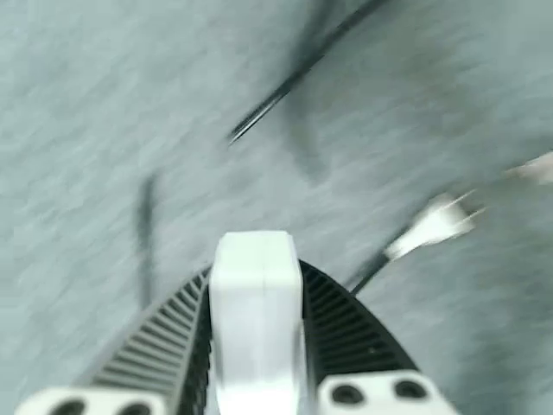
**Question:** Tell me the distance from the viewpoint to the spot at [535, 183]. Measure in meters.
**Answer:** 0.208 m.

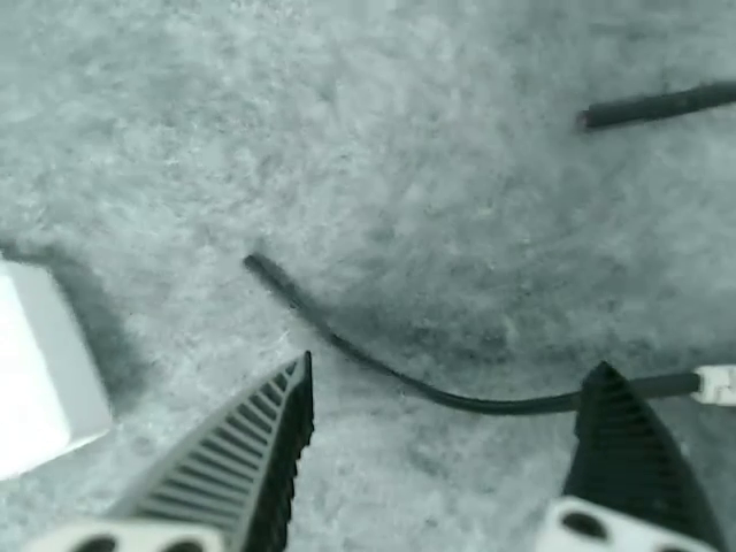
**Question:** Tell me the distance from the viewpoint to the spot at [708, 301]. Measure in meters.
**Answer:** 0.142 m.

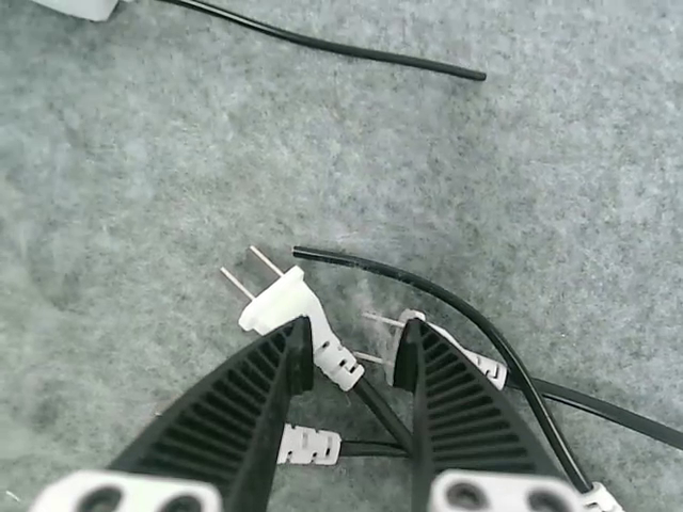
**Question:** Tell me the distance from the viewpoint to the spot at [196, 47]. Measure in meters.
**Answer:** 0.174 m.

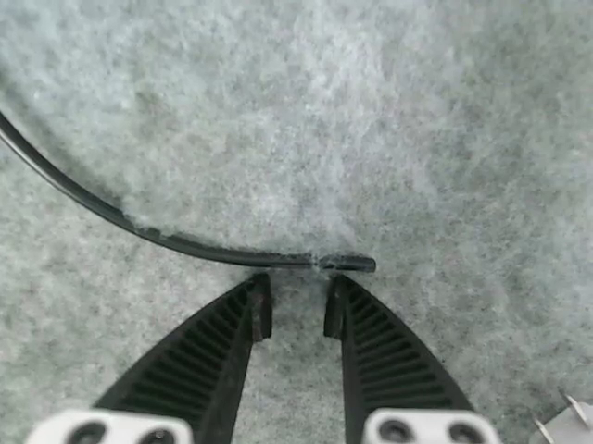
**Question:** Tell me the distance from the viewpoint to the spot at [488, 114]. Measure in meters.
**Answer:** 0.119 m.

